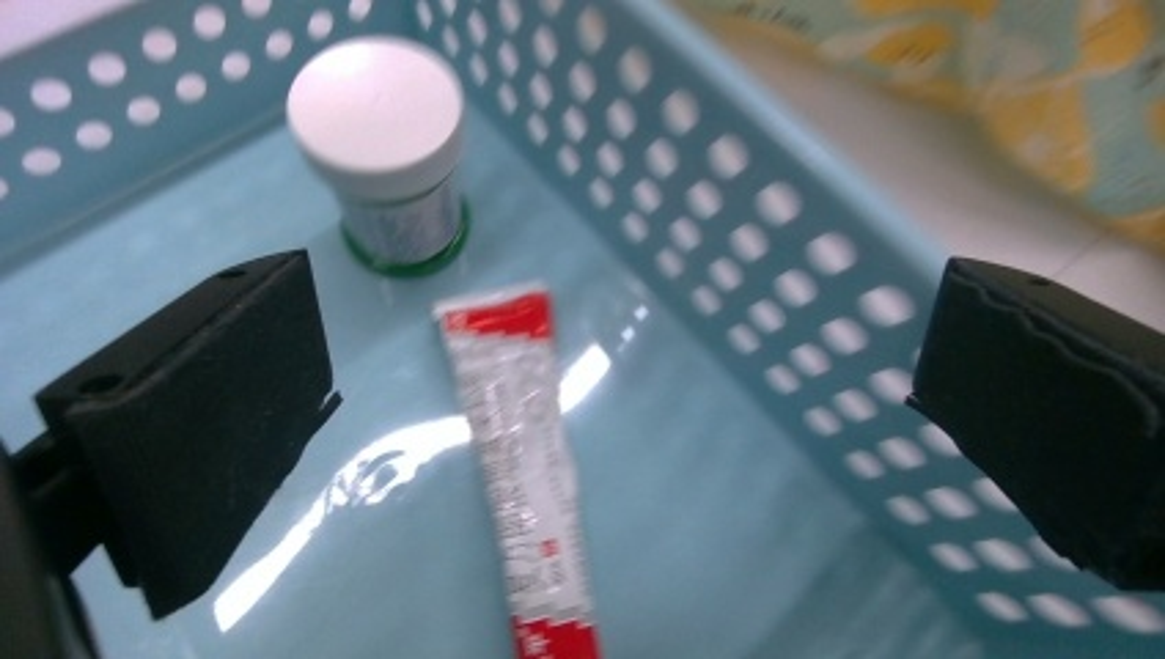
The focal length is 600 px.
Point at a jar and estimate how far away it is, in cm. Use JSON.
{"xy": [383, 144], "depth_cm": 13.6}
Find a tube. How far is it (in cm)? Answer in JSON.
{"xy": [520, 465], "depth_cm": 15.2}
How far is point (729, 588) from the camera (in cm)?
15.8
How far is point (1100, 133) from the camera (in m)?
0.196
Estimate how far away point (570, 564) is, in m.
0.145
